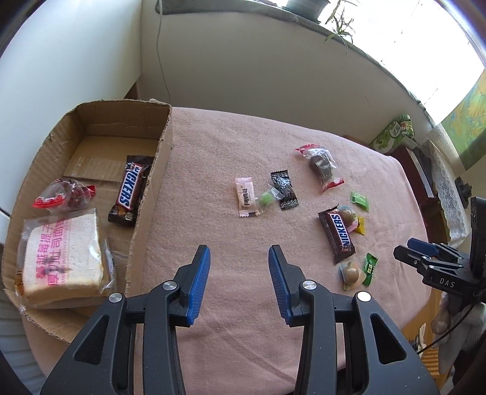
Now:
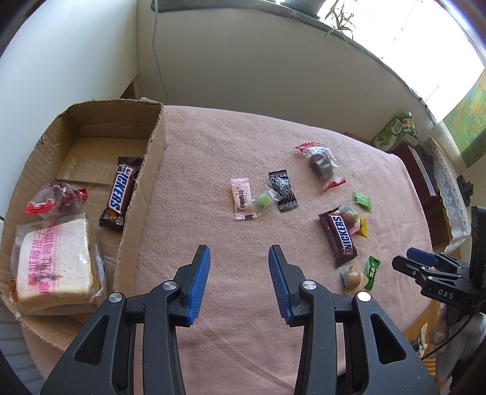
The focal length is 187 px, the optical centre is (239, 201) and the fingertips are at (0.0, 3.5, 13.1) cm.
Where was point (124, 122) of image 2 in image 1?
[132, 122]
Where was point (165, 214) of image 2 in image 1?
[172, 211]
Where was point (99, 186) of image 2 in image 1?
[108, 183]
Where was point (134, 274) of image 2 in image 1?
[142, 268]
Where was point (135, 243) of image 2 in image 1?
[144, 238]
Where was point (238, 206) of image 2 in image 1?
[242, 204]
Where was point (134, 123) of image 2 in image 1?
[142, 123]
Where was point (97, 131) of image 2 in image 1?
[104, 130]
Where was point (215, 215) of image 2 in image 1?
[220, 212]
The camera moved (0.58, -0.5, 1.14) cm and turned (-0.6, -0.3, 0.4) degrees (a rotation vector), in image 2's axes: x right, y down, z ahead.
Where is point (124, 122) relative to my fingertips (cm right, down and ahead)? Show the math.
In image 1: (132, 122)
Lens distortion: too large to triangulate
Depth by eye ~ 19.2 cm
Right of the camera ~ -14.9 cm
Down from the camera ~ -10.3 cm
Offset = (right, down, depth) - fingertips = (-14.9, -10.3, 19.2) - (0.0, 3.5, 13.1) = (-14.9, -13.8, 6.1) cm
Between the fingers? no
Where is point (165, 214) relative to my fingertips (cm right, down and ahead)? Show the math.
In image 1: (172, 211)
Lens distortion: small
Without the rotation = (172, 211) rotated by (0.6, 0.3, -0.4) degrees = (173, 209)
Shift in x = 173 - 165 = 8 px, too small to triangulate
Depth by eye ~ 18.7 cm
Right of the camera ~ -7.9 cm
Down from the camera ~ 1.4 cm
Offset = (right, down, depth) - fingertips = (-7.9, 1.4, 18.7) - (0.0, 3.5, 13.1) = (-7.9, -2.1, 5.6) cm
Between the fingers? no
